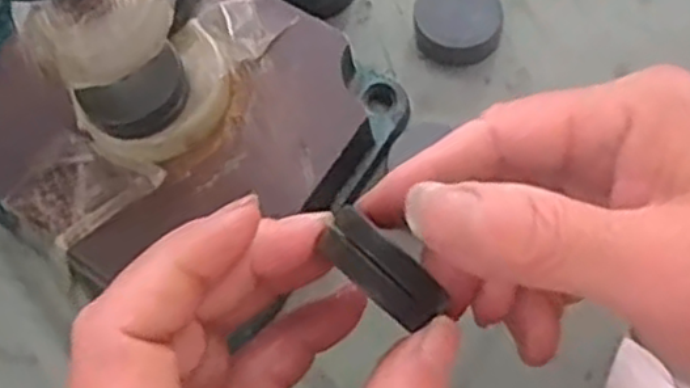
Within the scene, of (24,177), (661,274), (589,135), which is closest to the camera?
(661,274)

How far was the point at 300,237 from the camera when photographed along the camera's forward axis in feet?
0.667

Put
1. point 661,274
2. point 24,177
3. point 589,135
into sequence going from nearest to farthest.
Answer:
point 661,274
point 589,135
point 24,177

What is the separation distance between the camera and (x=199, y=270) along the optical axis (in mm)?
182

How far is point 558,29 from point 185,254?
200 mm

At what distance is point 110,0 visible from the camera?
22.4 cm

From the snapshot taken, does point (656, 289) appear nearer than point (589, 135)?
Yes

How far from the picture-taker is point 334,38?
29.4 centimetres

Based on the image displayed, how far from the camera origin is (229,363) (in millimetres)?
217

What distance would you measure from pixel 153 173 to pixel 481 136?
0.385 ft

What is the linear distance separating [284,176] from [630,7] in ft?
0.505

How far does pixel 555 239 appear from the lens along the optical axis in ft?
0.584

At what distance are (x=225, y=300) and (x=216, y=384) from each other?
1.00 inches

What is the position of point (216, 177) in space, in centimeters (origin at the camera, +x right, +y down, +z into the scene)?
(-4.1, -0.6, 27.7)

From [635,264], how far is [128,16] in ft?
0.461

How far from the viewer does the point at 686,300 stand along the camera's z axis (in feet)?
0.566

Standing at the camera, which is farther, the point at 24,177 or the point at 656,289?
the point at 24,177

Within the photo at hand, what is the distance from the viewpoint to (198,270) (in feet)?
0.596

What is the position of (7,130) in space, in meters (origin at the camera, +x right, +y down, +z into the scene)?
(-0.112, -0.021, 0.287)

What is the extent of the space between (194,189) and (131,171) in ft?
0.074

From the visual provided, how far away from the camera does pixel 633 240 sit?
0.175 metres

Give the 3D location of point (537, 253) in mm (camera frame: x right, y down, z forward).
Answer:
(40, 12, 179)
